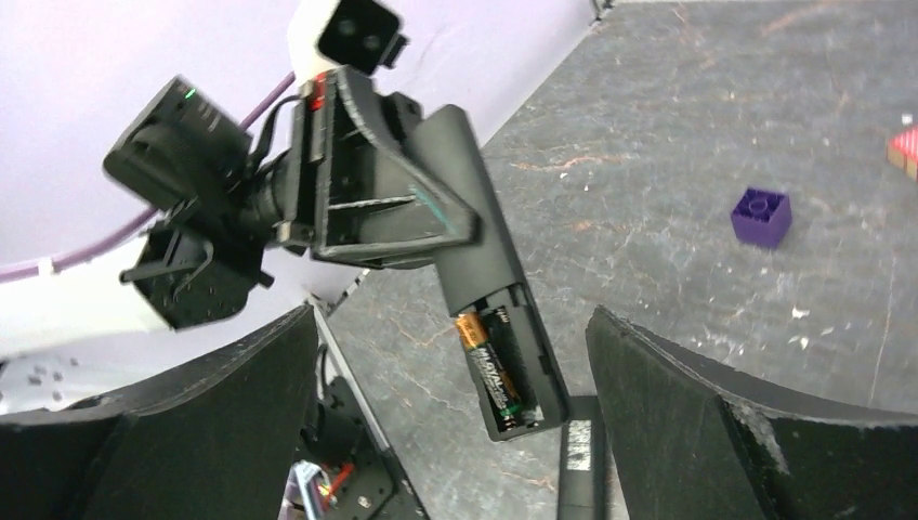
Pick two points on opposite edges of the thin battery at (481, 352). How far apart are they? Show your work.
Physical size ≈ 4.6 cm
Edge pixels: (462, 314), (516, 420)
Size in pixels = √((516 - 462)² + (420 - 314)²) = 119 px
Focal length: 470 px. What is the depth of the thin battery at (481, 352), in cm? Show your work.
Distance from the camera = focal length × physical size / size in pixels = 470 × 4.6 / 119 = 18.2 cm
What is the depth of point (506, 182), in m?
0.67
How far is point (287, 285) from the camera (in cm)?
77.4
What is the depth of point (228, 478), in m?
0.09
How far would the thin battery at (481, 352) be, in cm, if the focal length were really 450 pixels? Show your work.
Distance from the camera = focal length × physical size / size in pixels = 450 × 4.6 / 119 = 17.4 cm
